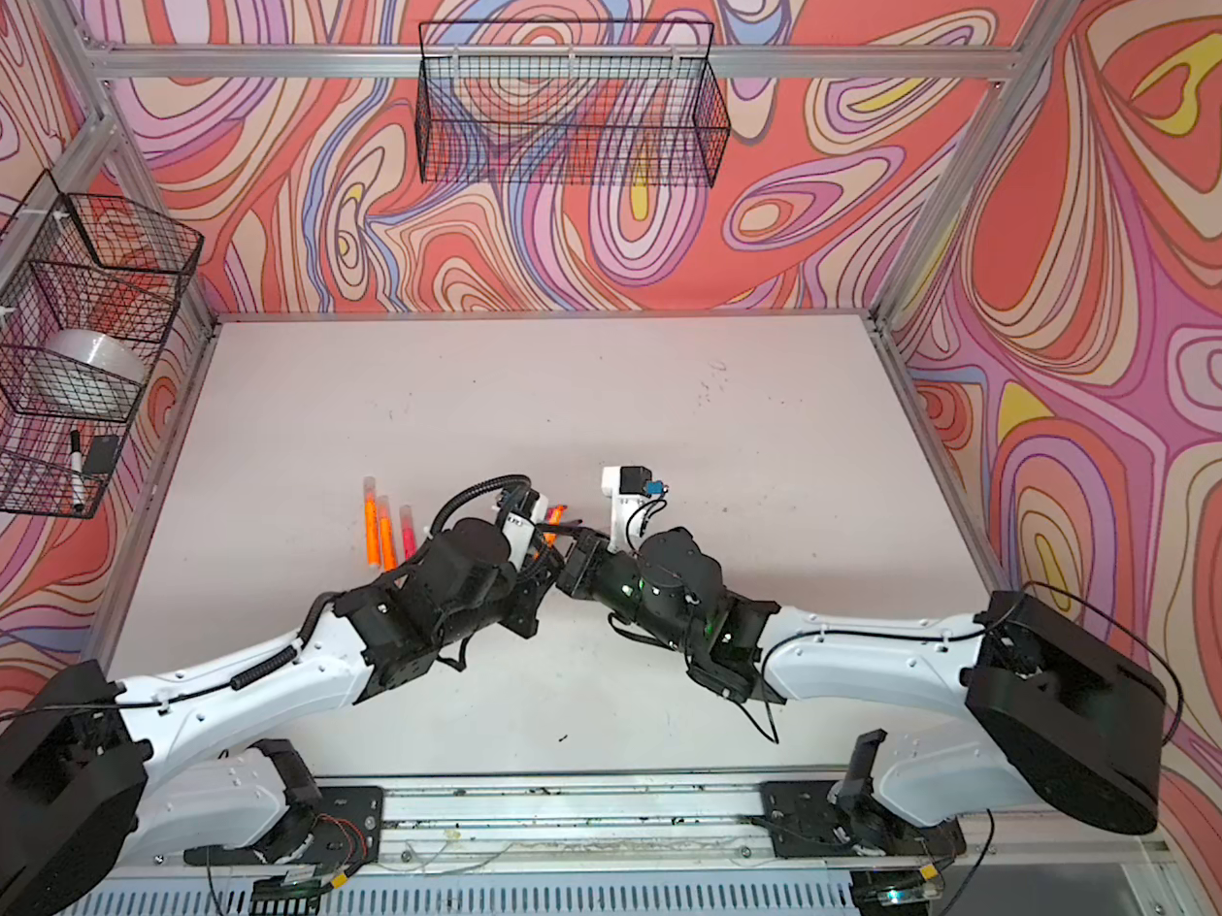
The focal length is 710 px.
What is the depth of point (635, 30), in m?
0.931
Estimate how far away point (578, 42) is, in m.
0.942
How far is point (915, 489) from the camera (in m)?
1.037
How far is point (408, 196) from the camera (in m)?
1.106
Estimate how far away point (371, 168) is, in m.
1.061
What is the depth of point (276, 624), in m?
0.546
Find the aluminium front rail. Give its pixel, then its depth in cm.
(629, 821), 75.9 cm
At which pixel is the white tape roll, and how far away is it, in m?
(97, 357), 0.745 m
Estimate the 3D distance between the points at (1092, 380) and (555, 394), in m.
0.678
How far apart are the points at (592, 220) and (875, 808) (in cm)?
85.2
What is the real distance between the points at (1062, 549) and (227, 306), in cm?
128.2
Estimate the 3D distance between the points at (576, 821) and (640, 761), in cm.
9.4
